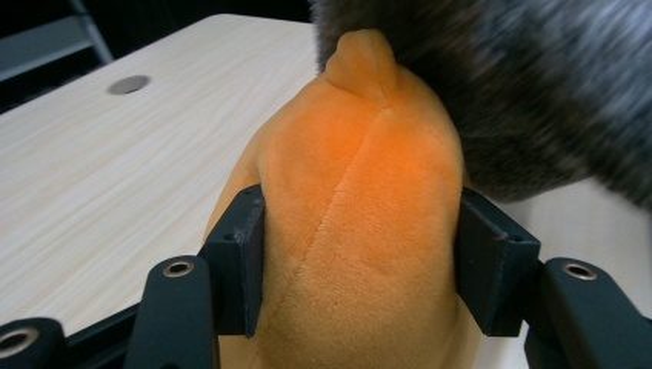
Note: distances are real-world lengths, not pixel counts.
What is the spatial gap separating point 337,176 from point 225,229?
0.029m

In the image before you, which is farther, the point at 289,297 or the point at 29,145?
the point at 29,145

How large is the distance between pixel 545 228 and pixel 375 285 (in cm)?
19.4

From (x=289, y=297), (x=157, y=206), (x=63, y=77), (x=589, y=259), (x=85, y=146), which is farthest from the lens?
(x=63, y=77)

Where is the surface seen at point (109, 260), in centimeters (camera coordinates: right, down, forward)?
(-14.6, 5.1, 22.4)

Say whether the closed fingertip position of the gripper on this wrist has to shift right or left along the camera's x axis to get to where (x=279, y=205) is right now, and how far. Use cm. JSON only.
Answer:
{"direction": "left", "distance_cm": 2.1}

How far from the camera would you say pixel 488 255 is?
0.075m

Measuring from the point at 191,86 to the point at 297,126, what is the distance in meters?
0.357

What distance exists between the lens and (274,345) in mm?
78

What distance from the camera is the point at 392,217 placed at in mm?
80

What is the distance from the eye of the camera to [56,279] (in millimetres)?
217

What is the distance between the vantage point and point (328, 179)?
0.267 feet

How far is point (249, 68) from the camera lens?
0.416 meters

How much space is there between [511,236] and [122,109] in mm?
409

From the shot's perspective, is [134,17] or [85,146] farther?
[134,17]

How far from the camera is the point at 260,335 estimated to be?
80mm

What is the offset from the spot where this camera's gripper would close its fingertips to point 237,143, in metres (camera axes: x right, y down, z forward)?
(-0.091, -0.045, 0.193)

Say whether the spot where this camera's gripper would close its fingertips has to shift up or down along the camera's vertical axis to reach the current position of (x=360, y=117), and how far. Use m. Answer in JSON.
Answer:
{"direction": "up", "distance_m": 0.025}

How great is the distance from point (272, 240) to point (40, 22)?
2.092 meters

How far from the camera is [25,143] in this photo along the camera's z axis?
334mm

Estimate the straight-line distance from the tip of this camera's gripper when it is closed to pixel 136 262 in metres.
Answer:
0.180

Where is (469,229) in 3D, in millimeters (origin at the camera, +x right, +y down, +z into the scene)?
(35, 11, 82)

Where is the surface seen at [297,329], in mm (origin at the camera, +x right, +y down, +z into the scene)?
(-7, 33, 76)

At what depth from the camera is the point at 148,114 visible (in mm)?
356

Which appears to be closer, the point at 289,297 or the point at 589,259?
the point at 289,297

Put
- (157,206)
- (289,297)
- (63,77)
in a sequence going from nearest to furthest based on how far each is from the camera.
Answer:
1. (289,297)
2. (157,206)
3. (63,77)

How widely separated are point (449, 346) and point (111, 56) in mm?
2167
